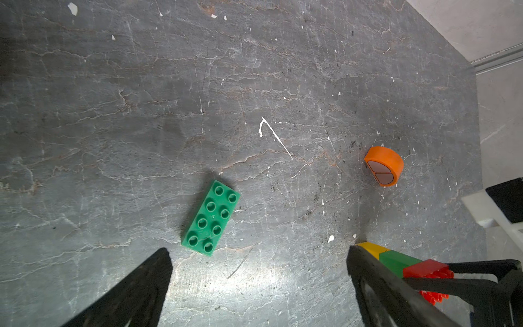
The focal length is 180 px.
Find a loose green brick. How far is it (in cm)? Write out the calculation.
Location: (210, 217)
Edges: (197, 211), (225, 226)
Size in pixels = sqrt((225 - 197)**2 + (226 - 211)**2) = 32 px
True size ~ 3.1 cm
Depth = focal length * true size / size in pixels = 180 * 3.1 / 32 = 17.4 cm
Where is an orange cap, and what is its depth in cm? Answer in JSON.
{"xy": [384, 166], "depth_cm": 30.0}
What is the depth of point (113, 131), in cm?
16.9
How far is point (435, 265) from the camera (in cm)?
22.8
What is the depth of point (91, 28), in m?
0.17
